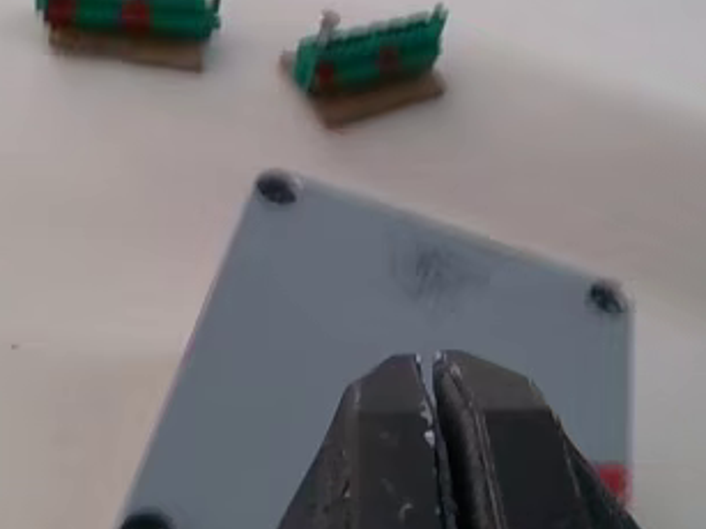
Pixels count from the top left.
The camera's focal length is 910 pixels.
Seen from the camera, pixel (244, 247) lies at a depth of 14.6 centimeters.
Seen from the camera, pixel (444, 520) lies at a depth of 6.7 centimeters.
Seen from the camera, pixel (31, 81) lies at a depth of 23.5 centimeters.
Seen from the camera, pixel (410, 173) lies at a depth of 25.0 centimeters.
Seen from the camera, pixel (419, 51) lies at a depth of 26.4 centimeters.
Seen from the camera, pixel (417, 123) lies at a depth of 26.2 centimeters.
